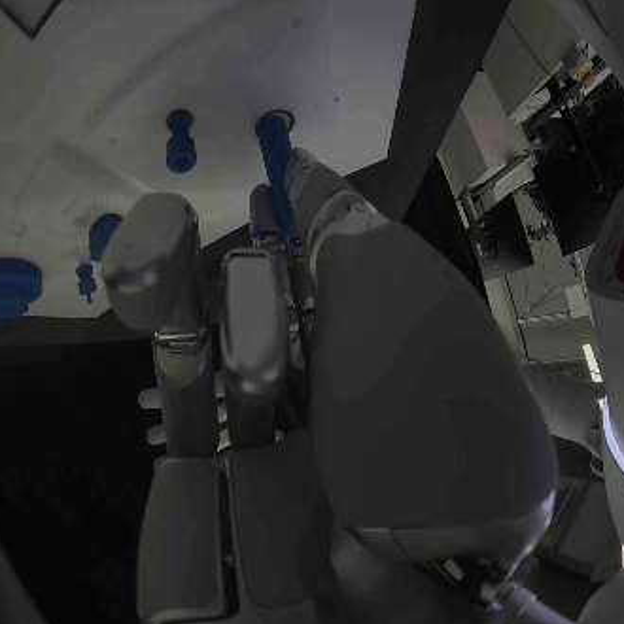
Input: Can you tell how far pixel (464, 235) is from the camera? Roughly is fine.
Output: 43 in.
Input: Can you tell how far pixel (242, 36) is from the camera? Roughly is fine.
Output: 3 in.
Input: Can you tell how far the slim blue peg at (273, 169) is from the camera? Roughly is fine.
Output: 5 in.
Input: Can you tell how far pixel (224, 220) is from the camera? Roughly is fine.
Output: 8 in.
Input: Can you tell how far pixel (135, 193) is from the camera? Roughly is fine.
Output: 5 in.
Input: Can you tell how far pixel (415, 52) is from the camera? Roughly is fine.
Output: 4 in.
